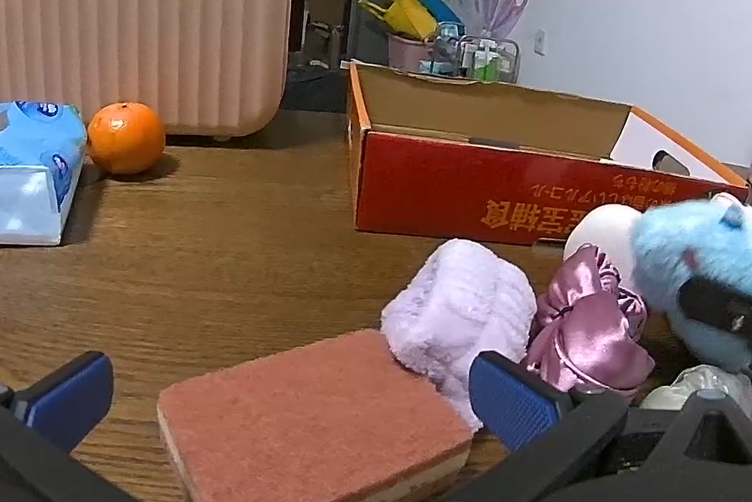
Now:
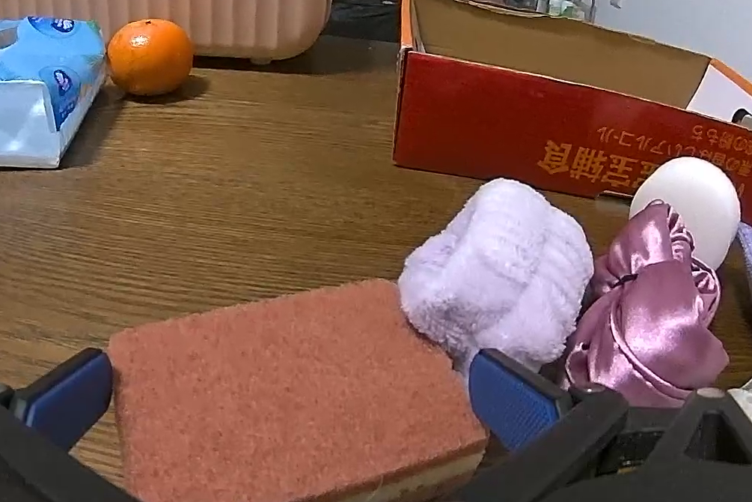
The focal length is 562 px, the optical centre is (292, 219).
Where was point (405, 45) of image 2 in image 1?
[361, 124]
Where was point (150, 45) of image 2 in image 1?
[128, 127]
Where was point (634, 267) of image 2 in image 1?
[571, 301]
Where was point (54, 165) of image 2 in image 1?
[56, 242]
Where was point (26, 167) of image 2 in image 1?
[29, 244]
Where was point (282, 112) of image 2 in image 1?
[250, 186]
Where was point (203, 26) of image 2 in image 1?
[171, 107]
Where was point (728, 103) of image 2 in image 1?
[648, 147]
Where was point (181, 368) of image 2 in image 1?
[227, 409]
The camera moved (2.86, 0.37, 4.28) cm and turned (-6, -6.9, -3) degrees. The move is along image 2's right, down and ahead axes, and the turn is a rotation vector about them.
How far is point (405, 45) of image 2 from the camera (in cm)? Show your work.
In image 1: (361, 124)
Lens distortion: too large to triangulate
Depth: about 29.1 cm
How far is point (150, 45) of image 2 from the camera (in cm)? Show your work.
In image 1: (128, 127)
Lens distortion: too large to triangulate
Depth: about 36.8 cm
